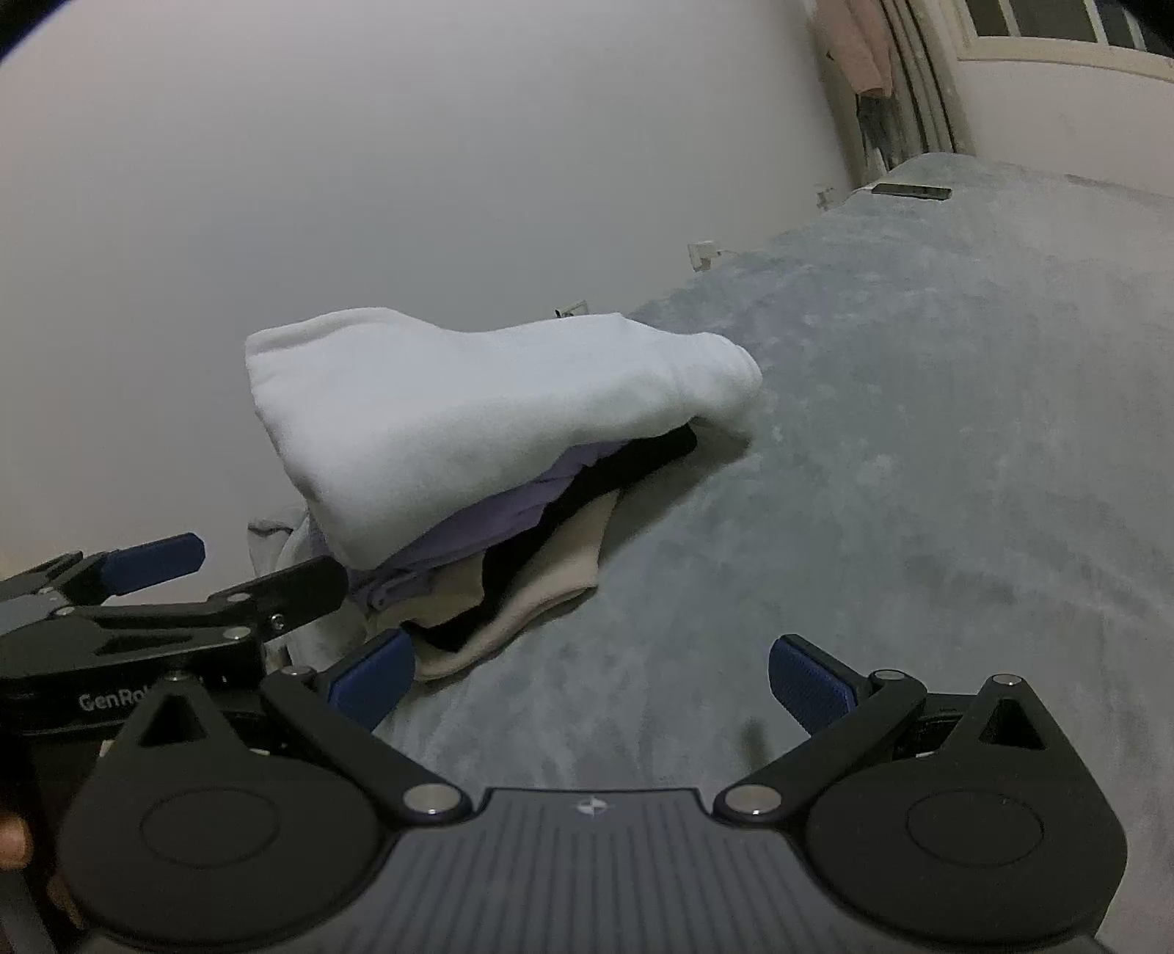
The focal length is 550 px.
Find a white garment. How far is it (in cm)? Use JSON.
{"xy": [478, 419], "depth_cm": 20.5}
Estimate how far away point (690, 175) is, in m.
1.45
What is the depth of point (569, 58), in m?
1.09
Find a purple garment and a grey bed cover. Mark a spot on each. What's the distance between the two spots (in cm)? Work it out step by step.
Purple garment: pixel (511, 511), depth ≈ 23.5 cm
Grey bed cover: pixel (947, 498), depth ≈ 20.0 cm
Offset in the image plane ≈ 18.6 cm
Depth offset = 23.5 - 20.0 = 3.5 cm
Distance = √(offset in the image plane² + depth offset²) = √(18.6² + 3.5²) = 18.9 cm
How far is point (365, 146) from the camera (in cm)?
91.2
